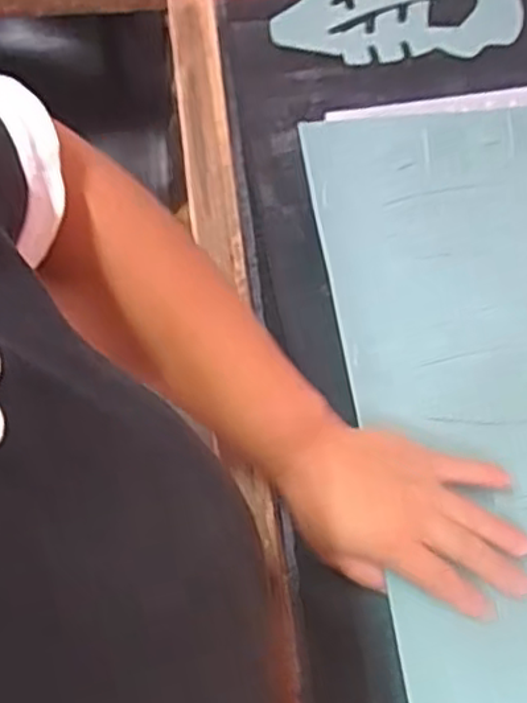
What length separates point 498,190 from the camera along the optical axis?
1.746 feet

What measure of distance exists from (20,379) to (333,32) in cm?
50.6

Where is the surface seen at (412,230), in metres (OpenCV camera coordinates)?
(0.103, -0.076, 0.521)

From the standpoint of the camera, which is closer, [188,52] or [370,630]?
[370,630]

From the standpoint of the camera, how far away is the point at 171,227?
396 mm

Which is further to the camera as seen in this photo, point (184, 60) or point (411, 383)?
point (184, 60)

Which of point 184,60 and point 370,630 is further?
point 184,60

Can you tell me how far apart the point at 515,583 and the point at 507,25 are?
44.3cm

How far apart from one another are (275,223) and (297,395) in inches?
7.28

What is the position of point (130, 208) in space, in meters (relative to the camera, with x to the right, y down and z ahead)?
(-0.061, -0.062, 0.373)

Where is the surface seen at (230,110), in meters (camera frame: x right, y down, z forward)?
(-0.021, -0.169, 0.595)

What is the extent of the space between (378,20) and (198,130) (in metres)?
0.171

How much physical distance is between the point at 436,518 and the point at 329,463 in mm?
68

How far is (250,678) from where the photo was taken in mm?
242

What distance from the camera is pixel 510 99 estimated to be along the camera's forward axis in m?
0.565

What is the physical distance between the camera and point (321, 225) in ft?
1.691

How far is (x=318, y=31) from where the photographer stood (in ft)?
2.054

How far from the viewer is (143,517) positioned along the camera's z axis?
21.0 cm

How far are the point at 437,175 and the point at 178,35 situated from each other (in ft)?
0.745

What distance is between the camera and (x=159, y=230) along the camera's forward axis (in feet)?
1.273

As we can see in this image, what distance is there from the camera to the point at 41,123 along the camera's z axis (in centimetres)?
32.1
